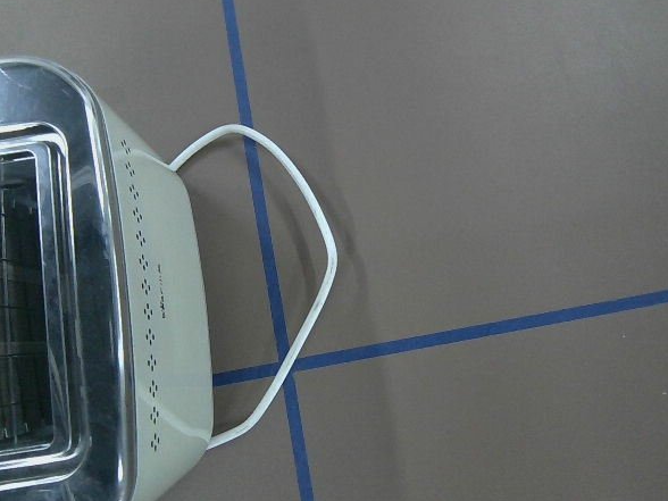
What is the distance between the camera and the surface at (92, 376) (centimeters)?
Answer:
Roughly 24.4 centimeters
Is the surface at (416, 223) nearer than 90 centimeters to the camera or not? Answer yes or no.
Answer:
Yes
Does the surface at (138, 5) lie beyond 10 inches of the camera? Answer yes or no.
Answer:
Yes
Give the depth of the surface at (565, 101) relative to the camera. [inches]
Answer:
Roughly 17.7 inches
